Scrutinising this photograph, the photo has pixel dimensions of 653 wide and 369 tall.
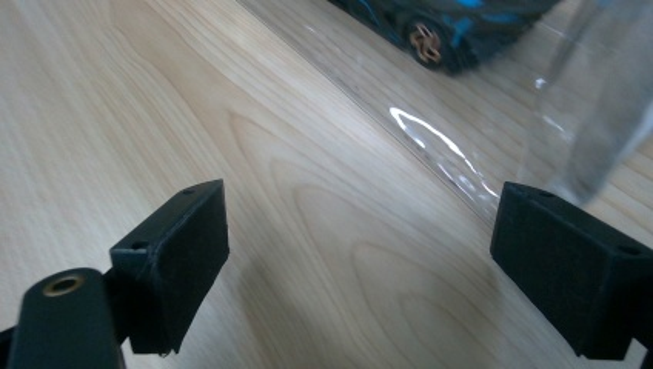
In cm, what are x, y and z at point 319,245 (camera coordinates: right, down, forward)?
(-0.2, 2.0, 11.1)

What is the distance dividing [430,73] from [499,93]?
30 mm

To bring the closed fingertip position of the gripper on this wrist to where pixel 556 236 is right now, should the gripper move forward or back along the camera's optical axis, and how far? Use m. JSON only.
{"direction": "back", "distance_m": 0.042}

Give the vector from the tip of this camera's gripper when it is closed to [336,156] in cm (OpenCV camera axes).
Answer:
(-0.5, -1.7, 1.6)

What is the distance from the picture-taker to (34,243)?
0.117m

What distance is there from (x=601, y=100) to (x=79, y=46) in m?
0.245

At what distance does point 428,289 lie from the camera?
10.2cm

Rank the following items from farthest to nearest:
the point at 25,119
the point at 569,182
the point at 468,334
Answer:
the point at 25,119 → the point at 569,182 → the point at 468,334

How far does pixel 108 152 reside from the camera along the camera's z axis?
13.5 centimetres

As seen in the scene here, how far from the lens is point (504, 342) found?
0.308ft

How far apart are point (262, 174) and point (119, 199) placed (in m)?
0.054

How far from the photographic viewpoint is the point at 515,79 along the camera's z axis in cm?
14.4

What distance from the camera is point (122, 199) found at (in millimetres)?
124

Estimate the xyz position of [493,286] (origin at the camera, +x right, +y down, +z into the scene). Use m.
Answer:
(0.051, 0.031, 0.101)

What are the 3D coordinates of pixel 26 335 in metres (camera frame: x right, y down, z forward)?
(-0.044, 0.022, 0.049)

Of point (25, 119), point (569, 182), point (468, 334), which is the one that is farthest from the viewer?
point (25, 119)

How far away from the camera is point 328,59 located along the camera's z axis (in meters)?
0.156

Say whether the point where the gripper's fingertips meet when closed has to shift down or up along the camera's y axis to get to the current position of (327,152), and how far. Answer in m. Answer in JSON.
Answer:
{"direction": "up", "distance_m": 0.019}

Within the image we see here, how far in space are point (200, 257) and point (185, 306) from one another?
12 millimetres

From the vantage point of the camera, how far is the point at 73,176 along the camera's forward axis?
130mm

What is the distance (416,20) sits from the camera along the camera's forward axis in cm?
13.7

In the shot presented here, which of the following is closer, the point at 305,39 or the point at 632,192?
the point at 632,192

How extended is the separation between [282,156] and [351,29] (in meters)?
0.081

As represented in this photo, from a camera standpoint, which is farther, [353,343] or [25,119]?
[25,119]

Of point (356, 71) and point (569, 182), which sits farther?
point (356, 71)

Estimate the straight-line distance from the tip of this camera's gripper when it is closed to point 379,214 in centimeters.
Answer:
1.1

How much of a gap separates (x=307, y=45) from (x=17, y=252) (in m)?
0.141
